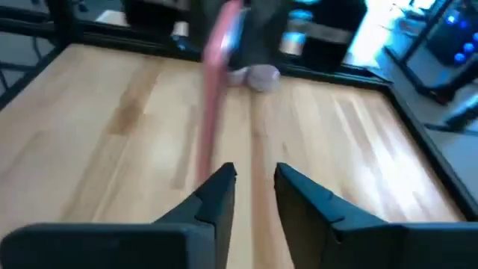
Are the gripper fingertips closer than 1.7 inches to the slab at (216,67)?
No.
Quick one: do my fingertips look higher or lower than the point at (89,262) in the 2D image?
Higher.
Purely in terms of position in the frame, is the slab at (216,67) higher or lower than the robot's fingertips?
Higher.
